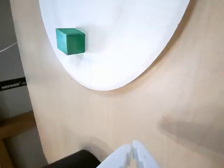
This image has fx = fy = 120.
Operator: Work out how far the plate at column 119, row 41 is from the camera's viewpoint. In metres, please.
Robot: Around 0.111 metres.
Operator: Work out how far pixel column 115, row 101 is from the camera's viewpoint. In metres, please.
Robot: Around 0.141 metres.
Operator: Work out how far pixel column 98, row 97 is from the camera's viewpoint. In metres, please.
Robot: Around 0.158 metres.
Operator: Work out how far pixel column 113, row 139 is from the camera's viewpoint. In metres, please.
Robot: Around 0.164 metres.
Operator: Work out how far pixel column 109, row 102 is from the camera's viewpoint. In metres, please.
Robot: Around 0.148 metres.
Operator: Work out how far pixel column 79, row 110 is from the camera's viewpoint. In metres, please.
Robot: Around 0.196 metres.
